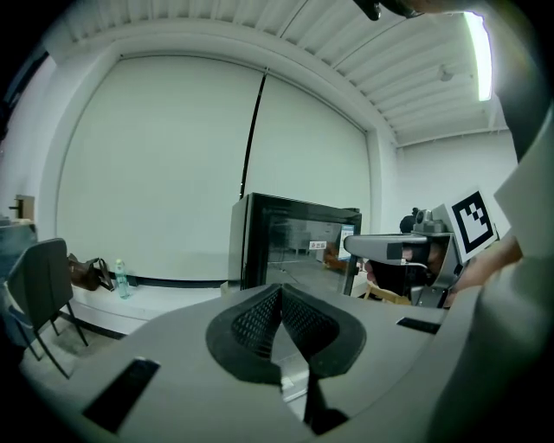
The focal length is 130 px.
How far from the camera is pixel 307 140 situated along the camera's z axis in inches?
46.21

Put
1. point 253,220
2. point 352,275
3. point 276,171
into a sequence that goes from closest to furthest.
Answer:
point 253,220 < point 352,275 < point 276,171

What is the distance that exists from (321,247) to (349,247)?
17.6cm

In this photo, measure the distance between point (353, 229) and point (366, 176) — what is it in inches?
68.23

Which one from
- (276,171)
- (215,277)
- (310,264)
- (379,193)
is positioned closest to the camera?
(310,264)

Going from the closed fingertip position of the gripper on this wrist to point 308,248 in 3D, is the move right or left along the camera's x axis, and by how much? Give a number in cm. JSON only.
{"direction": "right", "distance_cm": 6.9}

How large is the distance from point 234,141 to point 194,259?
92.1 cm

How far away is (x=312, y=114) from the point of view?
47.01 inches

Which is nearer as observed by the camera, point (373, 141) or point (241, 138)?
point (241, 138)

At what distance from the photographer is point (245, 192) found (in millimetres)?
965

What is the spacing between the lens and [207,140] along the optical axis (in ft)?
2.634

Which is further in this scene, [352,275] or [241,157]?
[241,157]

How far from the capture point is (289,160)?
3.616ft

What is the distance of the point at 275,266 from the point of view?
11.05 inches

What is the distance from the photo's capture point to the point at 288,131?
1084mm

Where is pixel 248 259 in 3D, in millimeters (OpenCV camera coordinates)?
(-60, 77, 256)

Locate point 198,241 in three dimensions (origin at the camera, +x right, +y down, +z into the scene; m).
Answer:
(-0.550, 0.144, 0.826)

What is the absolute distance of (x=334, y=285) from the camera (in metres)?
0.371

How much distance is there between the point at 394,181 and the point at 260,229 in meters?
2.592

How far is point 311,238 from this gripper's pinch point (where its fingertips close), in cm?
22.0

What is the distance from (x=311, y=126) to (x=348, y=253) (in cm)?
137.7

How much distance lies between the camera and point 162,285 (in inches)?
29.70

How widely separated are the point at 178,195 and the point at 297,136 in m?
1.136

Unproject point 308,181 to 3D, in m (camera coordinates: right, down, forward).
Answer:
(0.293, -0.379, 1.191)

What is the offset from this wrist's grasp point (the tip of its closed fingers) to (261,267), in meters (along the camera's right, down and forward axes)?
(-0.041, 0.046, 0.158)

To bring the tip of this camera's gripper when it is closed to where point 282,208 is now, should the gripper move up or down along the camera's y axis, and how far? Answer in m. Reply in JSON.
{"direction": "up", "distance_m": 0.080}

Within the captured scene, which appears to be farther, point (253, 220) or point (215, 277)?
point (215, 277)
